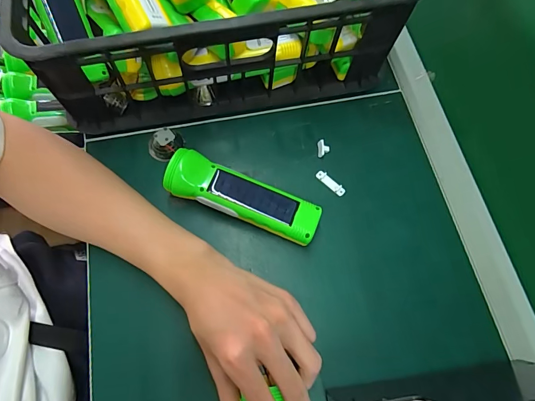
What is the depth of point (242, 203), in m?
0.355
